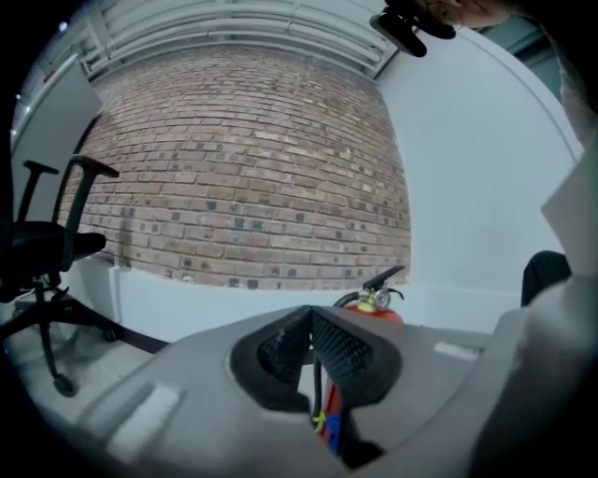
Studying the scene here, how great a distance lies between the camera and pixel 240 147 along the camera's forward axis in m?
0.558

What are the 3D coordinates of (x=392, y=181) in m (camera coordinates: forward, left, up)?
(0.816, -0.601, 0.372)

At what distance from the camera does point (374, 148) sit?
0.801 meters

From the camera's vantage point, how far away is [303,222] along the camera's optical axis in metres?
0.609

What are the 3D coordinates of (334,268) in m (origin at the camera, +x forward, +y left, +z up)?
(0.631, -0.146, -0.146)

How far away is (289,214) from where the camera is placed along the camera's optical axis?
0.595 meters

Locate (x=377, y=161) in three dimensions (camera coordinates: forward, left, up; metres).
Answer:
(0.794, -0.488, 0.491)

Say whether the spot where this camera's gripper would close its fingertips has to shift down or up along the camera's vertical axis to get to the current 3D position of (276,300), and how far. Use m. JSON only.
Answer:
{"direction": "down", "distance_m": 0.202}

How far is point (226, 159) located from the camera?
53.6cm

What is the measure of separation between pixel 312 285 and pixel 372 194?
59.7cm

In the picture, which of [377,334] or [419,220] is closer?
[377,334]

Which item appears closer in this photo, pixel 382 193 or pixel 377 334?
pixel 377 334

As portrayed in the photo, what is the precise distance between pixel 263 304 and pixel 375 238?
2.104 ft

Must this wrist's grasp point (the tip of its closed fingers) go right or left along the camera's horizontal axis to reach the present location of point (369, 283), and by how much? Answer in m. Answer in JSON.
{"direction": "right", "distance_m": 0.108}

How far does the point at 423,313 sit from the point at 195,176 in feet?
4.655

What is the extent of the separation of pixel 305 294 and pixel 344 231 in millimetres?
347

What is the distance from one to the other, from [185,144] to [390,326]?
893mm

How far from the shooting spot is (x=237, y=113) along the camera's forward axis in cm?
56.5

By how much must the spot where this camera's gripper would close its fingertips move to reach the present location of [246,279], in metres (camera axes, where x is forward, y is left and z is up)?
(0.408, 0.232, -0.116)

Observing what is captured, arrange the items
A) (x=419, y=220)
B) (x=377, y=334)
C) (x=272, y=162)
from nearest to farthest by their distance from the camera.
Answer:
(x=377, y=334) → (x=272, y=162) → (x=419, y=220)

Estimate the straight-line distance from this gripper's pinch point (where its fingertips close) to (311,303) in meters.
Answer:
0.513

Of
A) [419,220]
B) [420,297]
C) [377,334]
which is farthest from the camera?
[419,220]

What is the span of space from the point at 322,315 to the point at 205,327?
1.886 feet

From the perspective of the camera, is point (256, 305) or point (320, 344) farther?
point (256, 305)

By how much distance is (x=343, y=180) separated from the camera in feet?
2.279

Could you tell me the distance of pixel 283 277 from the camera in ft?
1.841

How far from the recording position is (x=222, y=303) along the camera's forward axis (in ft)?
1.523
